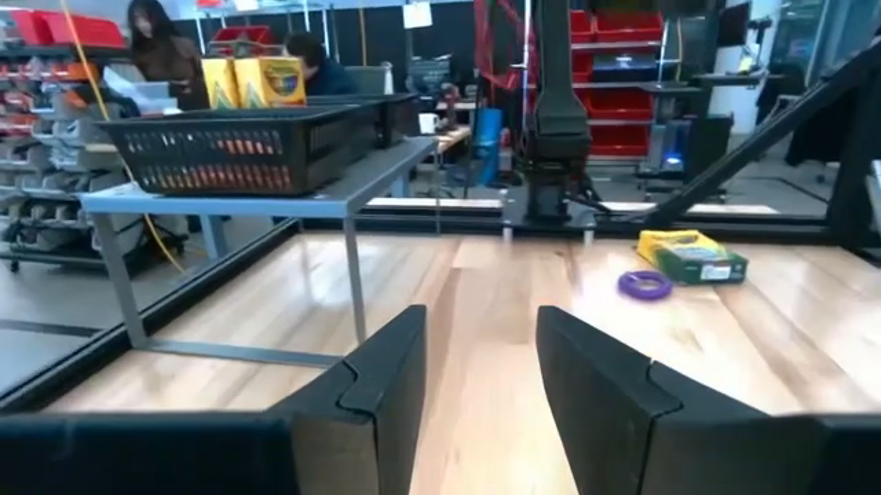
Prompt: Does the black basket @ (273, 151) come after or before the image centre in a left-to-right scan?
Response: before

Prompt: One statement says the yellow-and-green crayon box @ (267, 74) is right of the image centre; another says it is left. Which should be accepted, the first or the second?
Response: the second

